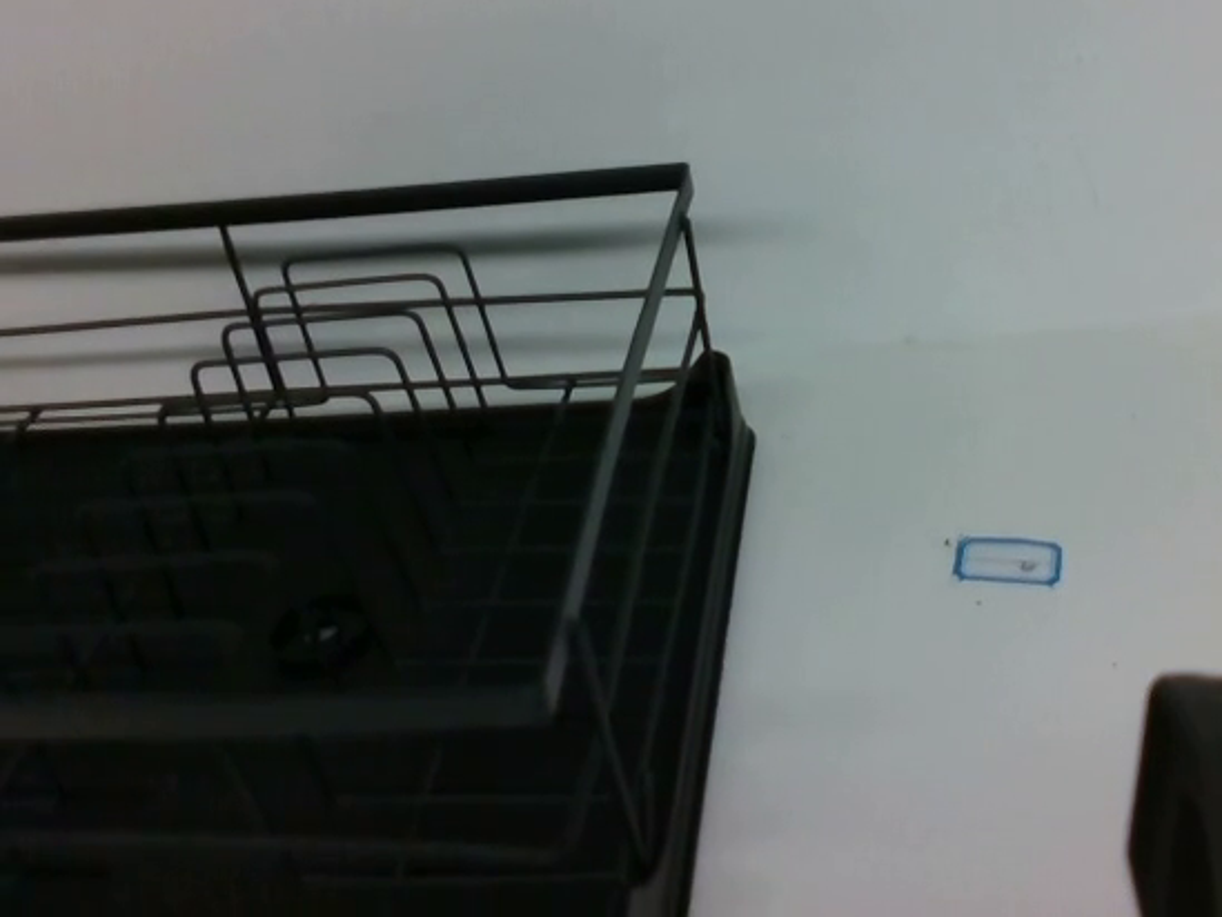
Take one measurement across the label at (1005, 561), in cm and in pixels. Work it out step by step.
Real span ≈ 3.9 cm
Endpoints: (953, 559), (1062, 564)
Span in pixels = √((1062 − 953)² + (564 − 559)²) = 109 px
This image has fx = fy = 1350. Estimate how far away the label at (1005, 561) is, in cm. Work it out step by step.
Distance = focal length × real span ÷ span in pixels = 1350 × 3.9 ÷ 109 = 48.3 cm
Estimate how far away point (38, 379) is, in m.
0.683
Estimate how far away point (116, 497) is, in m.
0.582
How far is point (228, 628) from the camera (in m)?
0.495
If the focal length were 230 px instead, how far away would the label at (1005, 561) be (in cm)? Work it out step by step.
Distance = focal length × real span ÷ span in pixels = 230 × 3.9 ÷ 109 = 8.2 cm
